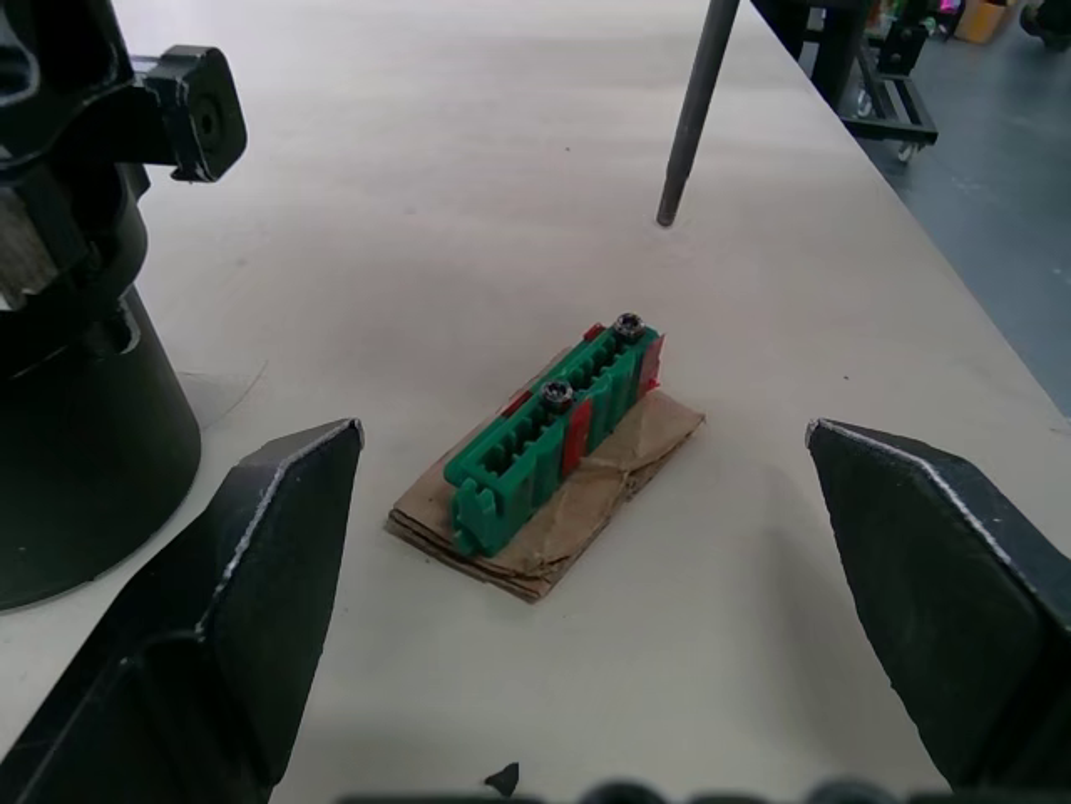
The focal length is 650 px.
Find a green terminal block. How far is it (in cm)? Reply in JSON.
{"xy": [514, 464], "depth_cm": 9.3}
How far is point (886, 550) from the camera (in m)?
0.077
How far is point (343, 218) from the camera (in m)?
0.166
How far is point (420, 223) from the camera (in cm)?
16.5
